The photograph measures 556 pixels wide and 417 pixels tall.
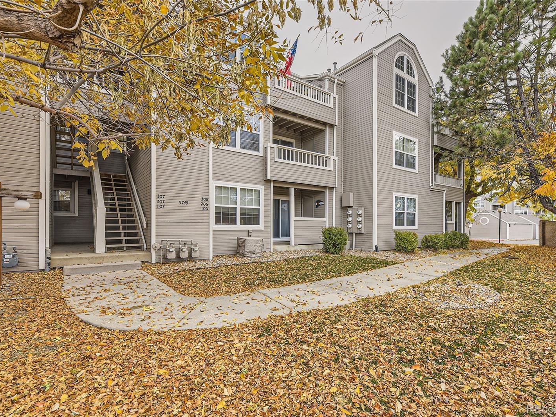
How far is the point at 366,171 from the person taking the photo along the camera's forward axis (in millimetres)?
12307

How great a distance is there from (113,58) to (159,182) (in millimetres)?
4342

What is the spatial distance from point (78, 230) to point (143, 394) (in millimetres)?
11537

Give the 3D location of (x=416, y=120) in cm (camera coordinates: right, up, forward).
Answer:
(751, 475, 1410)

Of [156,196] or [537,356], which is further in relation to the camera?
[156,196]

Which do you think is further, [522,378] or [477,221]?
[477,221]

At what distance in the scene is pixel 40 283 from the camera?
18.6 feet

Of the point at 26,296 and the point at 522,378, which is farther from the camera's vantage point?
the point at 26,296

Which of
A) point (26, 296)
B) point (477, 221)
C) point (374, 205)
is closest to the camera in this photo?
point (26, 296)

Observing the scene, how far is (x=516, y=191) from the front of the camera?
1303 centimetres

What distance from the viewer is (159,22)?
287cm

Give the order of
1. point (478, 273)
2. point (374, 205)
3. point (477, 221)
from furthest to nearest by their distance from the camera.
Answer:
point (477, 221) > point (374, 205) > point (478, 273)

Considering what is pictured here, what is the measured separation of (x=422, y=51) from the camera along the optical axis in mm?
14319

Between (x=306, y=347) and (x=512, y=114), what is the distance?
15.2 meters

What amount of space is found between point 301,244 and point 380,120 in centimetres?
698

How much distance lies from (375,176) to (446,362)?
32.9ft

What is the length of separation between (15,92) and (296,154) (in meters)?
8.88

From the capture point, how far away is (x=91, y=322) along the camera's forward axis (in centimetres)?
371

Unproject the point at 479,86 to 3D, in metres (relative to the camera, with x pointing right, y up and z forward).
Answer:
(9.52, 5.75, 12.27)

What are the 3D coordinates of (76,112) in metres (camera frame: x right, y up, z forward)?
(-4.35, 2.07, 5.59)

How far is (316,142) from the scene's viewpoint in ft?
44.6

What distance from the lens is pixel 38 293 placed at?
5.03 metres

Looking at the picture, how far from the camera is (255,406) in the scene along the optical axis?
2190 millimetres
